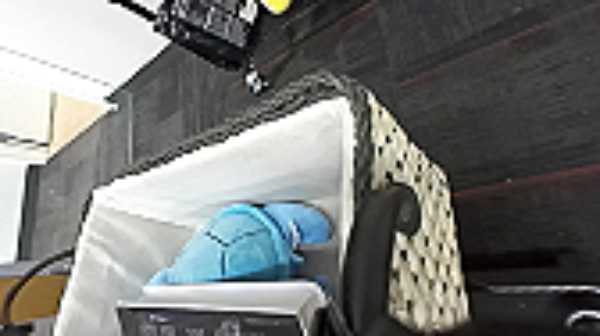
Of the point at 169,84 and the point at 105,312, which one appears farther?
the point at 169,84

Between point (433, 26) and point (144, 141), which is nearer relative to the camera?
point (433, 26)

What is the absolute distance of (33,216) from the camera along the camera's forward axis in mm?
2631

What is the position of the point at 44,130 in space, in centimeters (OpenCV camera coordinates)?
(-210.1, -34.3, 264.0)

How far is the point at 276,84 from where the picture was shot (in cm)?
114.6

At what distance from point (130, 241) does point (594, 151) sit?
0.827 metres

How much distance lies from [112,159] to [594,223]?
2117mm

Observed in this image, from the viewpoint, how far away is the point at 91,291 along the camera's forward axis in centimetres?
37.0

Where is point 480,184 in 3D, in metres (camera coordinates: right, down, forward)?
(0.429, 0.030, 0.706)

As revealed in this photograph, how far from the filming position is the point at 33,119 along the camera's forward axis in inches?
101.90

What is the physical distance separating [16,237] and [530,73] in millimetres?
3477

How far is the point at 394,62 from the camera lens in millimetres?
876

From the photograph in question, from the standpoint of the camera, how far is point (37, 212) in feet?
8.539

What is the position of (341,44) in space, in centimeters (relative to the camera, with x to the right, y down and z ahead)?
(15.9, -40.4, 99.8)

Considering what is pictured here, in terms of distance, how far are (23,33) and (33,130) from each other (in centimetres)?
162.3

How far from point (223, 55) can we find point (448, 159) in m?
0.662

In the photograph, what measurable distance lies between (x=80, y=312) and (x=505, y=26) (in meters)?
0.965

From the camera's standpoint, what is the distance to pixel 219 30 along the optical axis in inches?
33.63

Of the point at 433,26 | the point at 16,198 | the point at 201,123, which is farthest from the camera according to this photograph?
the point at 16,198

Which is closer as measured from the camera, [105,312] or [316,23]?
[105,312]

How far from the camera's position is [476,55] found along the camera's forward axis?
75.0 centimetres

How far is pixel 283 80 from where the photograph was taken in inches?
44.29

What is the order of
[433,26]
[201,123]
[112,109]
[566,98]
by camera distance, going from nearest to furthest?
[566,98]
[433,26]
[201,123]
[112,109]
